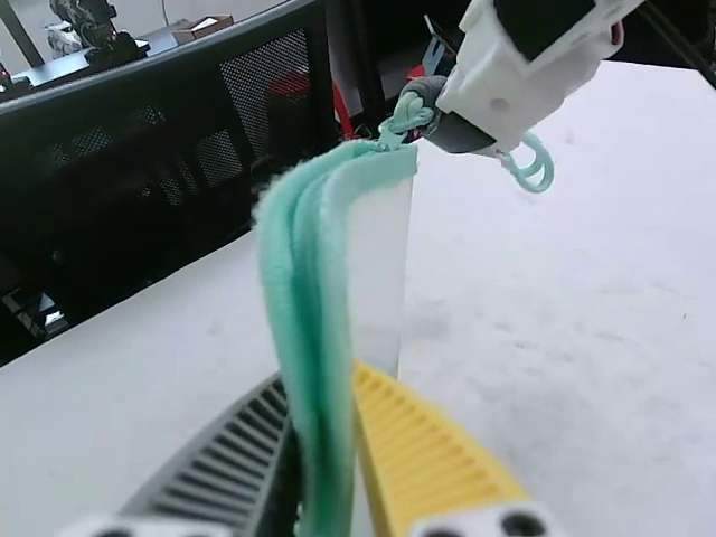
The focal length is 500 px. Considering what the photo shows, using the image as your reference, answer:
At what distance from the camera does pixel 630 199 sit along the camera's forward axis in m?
0.445

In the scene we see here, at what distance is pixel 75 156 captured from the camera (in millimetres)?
503

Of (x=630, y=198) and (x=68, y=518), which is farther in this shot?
(x=630, y=198)

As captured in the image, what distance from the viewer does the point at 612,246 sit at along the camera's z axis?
1.326 ft

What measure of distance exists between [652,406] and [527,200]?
23.6 cm

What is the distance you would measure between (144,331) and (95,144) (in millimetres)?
200

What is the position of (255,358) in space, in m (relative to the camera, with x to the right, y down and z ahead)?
(-0.081, 0.071, 0.396)

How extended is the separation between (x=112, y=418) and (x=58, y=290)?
0.317 m

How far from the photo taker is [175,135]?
55.0 cm

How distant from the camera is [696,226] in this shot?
401 mm

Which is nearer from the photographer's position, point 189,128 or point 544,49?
point 544,49

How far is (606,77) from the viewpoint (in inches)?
25.74

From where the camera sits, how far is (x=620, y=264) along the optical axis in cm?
38.7

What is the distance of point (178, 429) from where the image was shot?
1.178 feet

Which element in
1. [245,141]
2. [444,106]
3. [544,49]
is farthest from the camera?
[245,141]

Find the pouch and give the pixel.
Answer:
(326, 281)

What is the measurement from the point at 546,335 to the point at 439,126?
0.188 m

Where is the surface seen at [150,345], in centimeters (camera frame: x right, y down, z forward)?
(-18.0, 6.6, 43.8)
